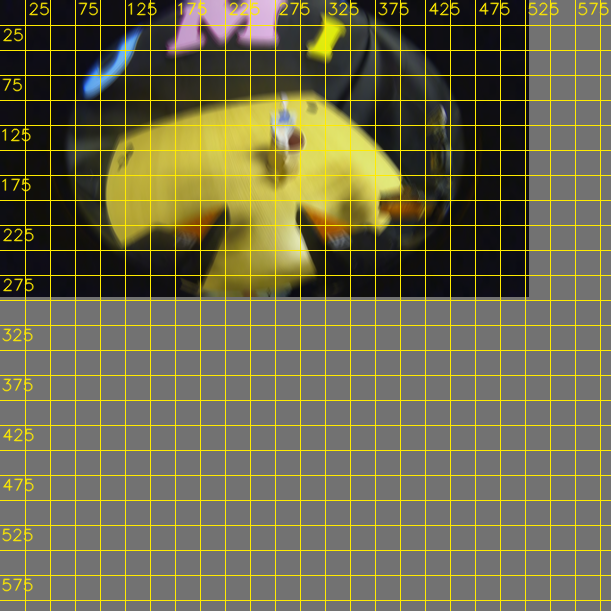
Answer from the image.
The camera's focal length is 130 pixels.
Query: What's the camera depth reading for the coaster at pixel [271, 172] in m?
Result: roughly 0.333 meters
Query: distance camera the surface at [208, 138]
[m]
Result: roughly 0.402 meters
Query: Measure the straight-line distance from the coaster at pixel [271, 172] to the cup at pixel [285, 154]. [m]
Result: roughly 0.094 meters
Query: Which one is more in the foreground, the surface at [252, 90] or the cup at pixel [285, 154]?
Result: the cup at pixel [285, 154]
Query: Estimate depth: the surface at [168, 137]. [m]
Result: roughly 0.389 meters
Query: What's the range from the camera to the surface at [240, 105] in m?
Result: roughly 0.549 meters
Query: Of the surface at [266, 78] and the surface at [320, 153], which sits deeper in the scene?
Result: the surface at [266, 78]
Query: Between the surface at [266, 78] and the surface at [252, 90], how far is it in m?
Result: roughly 0.085 meters
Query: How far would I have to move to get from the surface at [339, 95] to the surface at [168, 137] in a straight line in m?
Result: roughly 0.970 meters
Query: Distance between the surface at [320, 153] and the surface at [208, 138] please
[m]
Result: roughly 0.360 meters
